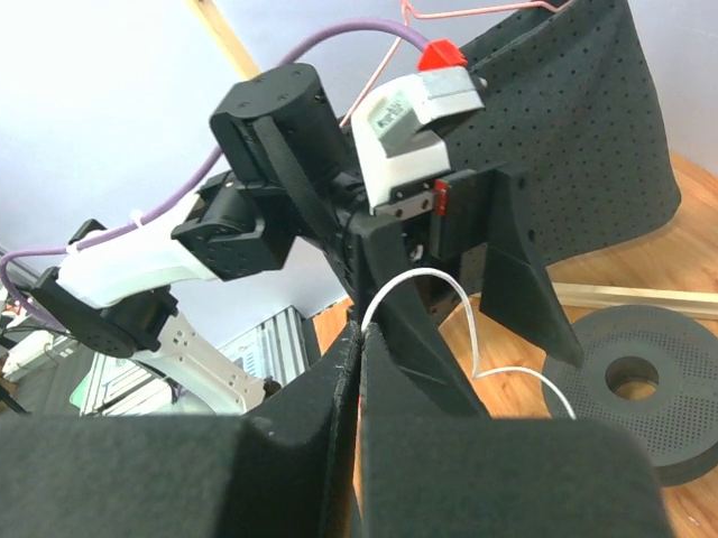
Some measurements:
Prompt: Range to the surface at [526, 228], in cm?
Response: 28.5

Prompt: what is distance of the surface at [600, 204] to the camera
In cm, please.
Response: 64.2

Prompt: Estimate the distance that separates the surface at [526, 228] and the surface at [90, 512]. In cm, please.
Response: 28.3

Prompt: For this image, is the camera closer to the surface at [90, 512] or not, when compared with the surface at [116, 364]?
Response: Yes

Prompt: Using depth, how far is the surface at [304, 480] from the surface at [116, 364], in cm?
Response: 133.7

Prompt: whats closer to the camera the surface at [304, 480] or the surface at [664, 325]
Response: surface at [304, 480]

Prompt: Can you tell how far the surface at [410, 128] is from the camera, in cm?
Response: 22.8

